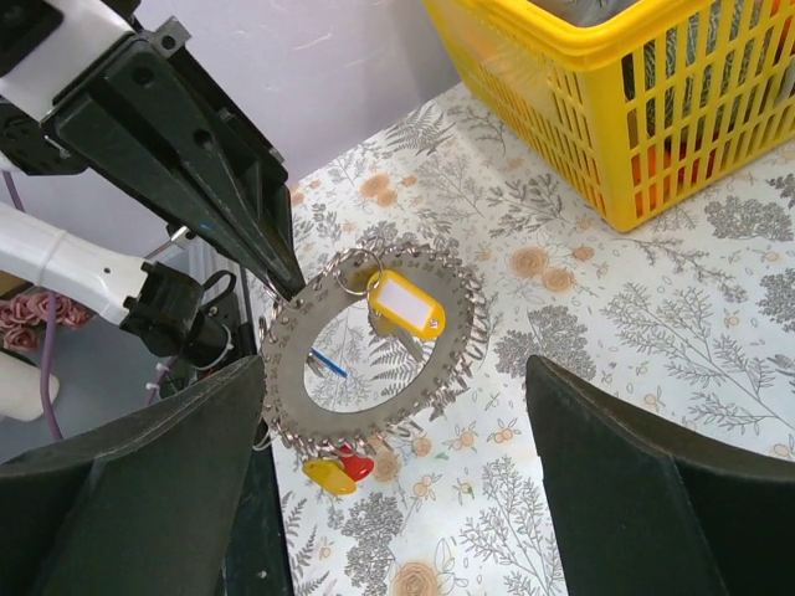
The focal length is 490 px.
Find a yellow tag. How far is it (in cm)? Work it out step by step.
Location: (395, 298)
Endpoints: (368, 281), (443, 328)
Apparent span = sqrt((443 - 368)**2 + (328 - 281)**2) = 89 px
True span ~ 4.3 cm
Depth = focal length * true span / apparent span = 490 * 4.3 / 89 = 23.7 cm
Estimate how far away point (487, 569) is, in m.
0.376
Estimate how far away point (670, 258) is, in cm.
45.4
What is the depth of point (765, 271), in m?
0.411
